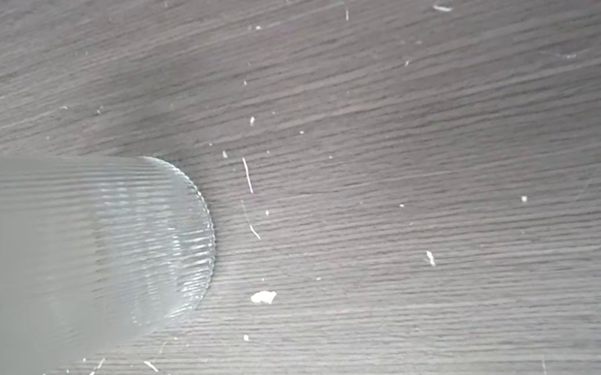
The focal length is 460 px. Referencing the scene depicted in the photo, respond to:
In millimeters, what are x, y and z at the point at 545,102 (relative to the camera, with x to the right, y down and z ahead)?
(96, -31, 184)

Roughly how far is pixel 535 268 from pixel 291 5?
0.500 feet

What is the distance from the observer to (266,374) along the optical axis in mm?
228

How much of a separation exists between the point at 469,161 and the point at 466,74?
0.03 metres

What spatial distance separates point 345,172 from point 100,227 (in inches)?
4.19

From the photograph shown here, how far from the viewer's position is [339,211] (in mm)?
214

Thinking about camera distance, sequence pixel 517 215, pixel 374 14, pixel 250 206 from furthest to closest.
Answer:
pixel 250 206, pixel 374 14, pixel 517 215

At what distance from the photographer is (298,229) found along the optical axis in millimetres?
221

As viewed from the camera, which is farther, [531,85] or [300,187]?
[300,187]

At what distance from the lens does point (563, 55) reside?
0.597ft

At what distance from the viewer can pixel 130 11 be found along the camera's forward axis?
25.5 cm

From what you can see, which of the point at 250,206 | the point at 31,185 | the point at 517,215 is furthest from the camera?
the point at 250,206

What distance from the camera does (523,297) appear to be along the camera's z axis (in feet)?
0.61

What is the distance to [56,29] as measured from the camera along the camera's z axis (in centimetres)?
27.5

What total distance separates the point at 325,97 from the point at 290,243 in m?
0.07

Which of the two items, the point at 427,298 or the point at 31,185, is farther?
the point at 427,298

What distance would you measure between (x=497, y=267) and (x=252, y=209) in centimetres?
11.5

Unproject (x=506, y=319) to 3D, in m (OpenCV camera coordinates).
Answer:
(0.085, 0.051, 0.189)

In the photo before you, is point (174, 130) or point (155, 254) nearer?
point (155, 254)

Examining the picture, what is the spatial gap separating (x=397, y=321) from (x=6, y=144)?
0.847 ft

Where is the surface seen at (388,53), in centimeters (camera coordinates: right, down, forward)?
(3.8, -5.4, 20.6)

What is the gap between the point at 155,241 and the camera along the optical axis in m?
0.20

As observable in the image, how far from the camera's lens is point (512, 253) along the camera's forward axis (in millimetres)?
188
